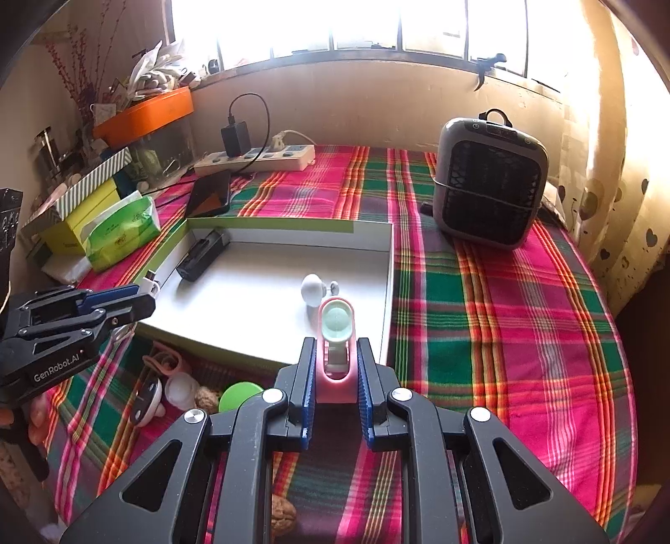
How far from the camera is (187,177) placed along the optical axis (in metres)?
0.482

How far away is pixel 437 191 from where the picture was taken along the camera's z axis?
0.795 ft

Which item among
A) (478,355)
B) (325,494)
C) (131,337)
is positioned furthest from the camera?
(131,337)

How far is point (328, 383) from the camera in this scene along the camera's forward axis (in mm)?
100

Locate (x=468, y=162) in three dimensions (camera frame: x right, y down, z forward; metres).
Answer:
(0.127, -0.111, 0.199)

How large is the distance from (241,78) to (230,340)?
1.931 ft

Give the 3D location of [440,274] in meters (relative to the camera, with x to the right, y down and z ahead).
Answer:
(0.102, -0.006, 0.231)

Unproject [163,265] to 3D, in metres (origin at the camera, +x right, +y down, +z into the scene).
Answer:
(-0.188, -0.017, 0.240)

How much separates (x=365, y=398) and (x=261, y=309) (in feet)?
0.507

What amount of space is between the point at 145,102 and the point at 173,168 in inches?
7.98

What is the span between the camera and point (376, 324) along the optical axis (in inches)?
7.76

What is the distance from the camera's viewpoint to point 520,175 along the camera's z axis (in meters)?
0.180

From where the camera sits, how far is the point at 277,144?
429 mm

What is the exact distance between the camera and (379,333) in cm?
19.1

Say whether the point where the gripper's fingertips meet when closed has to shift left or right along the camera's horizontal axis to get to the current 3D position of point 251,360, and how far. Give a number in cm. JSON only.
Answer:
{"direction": "left", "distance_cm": 5.3}

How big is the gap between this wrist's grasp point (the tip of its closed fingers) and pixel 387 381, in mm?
46

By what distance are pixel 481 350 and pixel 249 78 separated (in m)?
0.662

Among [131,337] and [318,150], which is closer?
[131,337]

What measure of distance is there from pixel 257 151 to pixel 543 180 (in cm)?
47.0

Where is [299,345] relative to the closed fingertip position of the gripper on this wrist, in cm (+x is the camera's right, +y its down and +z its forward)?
(-2.7, 1.3, 6.1)

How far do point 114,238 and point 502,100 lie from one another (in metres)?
0.743

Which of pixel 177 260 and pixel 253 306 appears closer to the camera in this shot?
pixel 253 306

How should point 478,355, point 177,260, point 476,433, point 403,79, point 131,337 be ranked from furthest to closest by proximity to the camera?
point 403,79
point 177,260
point 131,337
point 478,355
point 476,433

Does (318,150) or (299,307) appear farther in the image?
(318,150)

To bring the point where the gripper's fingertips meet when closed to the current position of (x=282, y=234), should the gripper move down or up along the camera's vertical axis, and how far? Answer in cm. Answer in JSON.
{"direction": "up", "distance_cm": 8.5}

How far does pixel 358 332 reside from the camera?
0.193 metres

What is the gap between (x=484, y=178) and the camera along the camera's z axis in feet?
0.658
